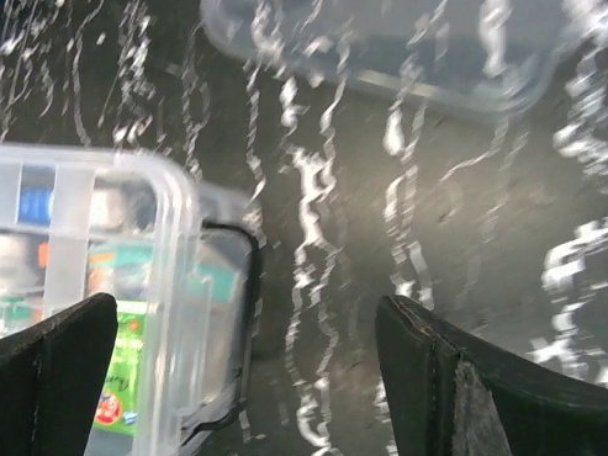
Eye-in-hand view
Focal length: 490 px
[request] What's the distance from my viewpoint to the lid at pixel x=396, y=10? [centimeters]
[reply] 31.4 centimeters
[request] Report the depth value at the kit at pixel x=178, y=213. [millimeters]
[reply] 204 millimeters
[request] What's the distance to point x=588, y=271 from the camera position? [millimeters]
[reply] 287 millimeters
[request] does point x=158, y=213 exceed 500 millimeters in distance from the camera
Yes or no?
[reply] no
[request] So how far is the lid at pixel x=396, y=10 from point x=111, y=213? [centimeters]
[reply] 21.9 centimeters
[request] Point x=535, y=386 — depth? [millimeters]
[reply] 77 millimeters
